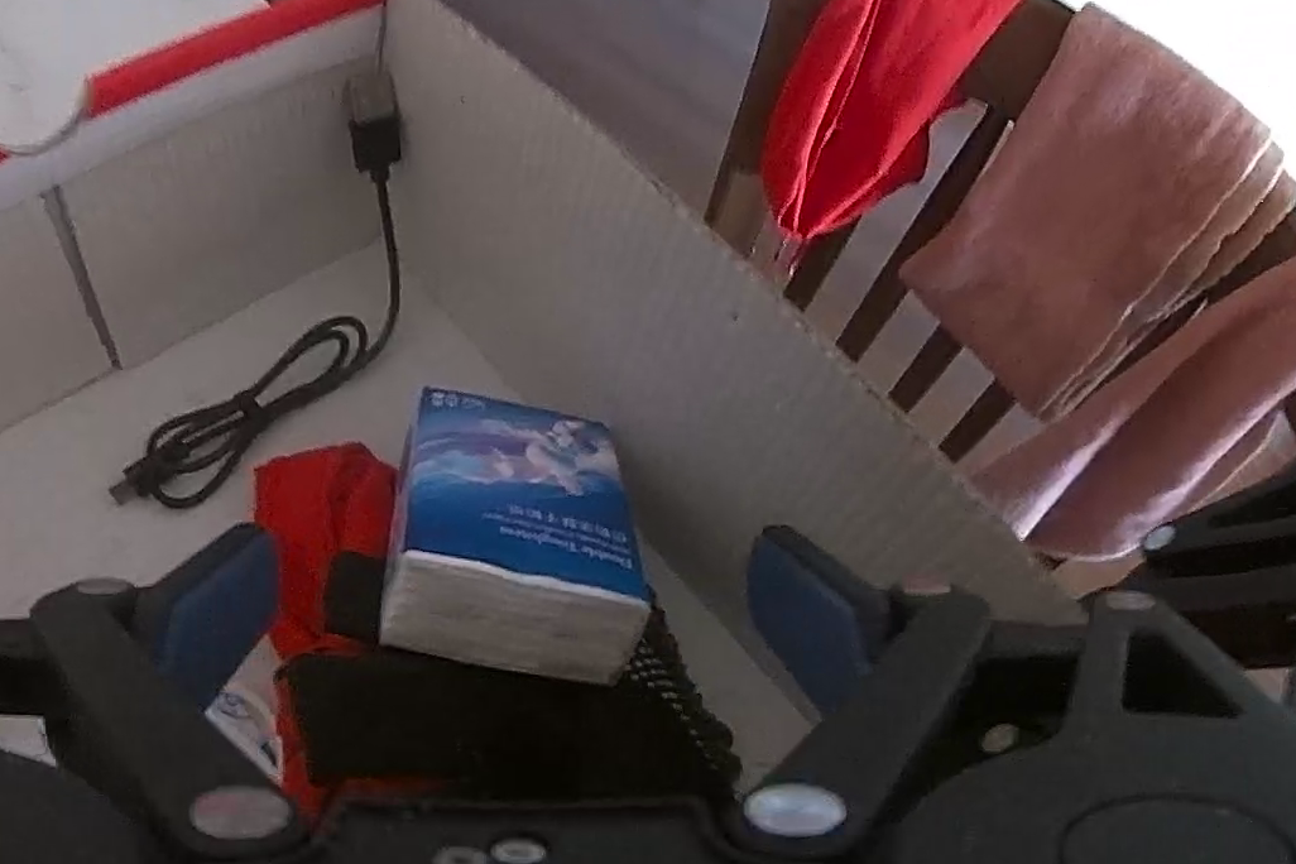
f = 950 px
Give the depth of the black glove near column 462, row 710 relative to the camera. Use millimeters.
Looks like 178 millimeters.

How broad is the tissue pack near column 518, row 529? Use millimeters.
Probably around 52 millimeters.

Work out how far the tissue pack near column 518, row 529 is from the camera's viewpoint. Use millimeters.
189 millimeters, roughly.

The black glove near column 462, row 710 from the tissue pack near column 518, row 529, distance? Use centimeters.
It comes to 3.9 centimeters.

